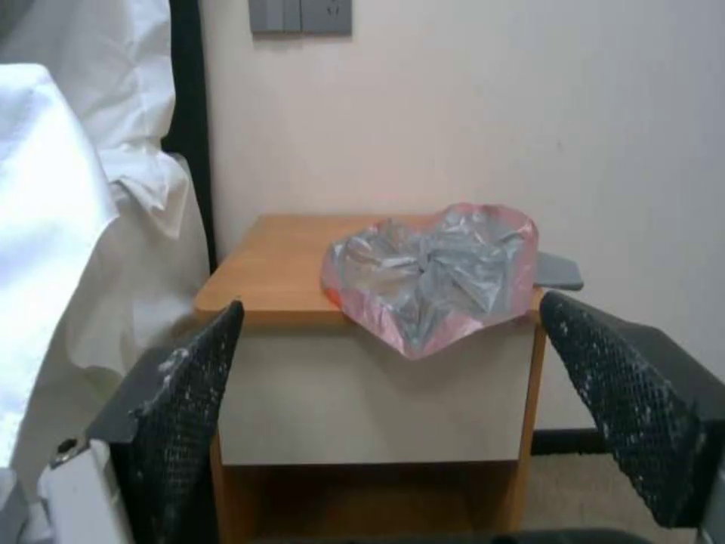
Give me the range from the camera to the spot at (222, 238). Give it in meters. 0.72 m
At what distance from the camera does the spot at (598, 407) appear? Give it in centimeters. 10 cm
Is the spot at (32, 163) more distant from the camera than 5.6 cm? yes
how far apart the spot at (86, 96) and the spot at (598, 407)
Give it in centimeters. 56 cm
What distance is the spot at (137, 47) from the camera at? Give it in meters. 0.49 m
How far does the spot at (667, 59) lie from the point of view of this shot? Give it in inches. 26 in
